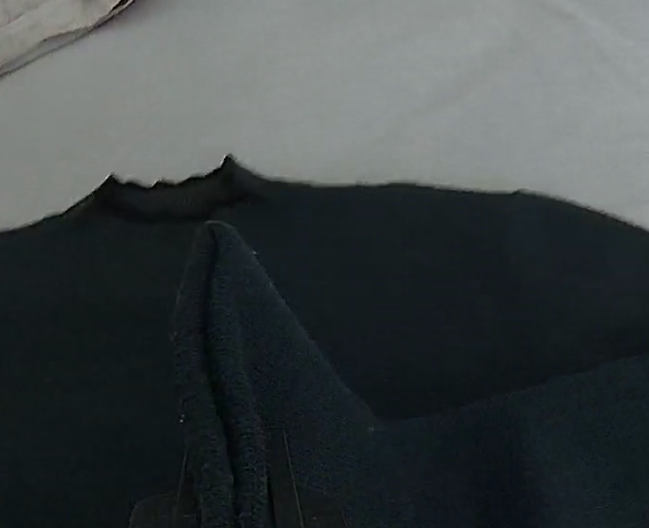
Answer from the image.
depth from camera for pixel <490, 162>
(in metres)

0.304 metres

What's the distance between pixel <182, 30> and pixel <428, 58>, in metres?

0.262 metres

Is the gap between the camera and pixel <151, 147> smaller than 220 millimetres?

No

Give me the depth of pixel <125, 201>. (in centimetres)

31.7 centimetres

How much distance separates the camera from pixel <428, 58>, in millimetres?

402 millimetres

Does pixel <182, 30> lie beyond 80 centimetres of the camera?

No

